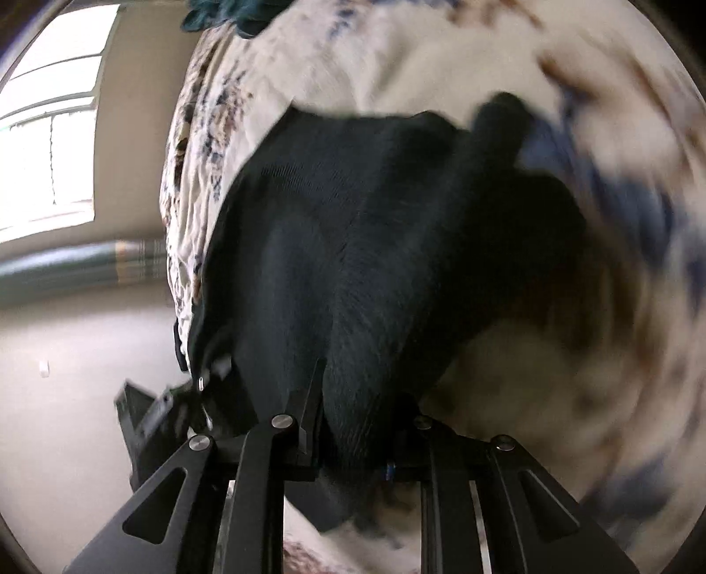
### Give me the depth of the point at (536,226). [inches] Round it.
3 in

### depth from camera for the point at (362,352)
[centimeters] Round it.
8 cm

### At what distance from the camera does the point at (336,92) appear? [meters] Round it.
0.20 m

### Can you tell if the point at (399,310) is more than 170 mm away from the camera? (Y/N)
N

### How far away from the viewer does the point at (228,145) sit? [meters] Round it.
0.37 m

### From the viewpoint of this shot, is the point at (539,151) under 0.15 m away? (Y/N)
Y

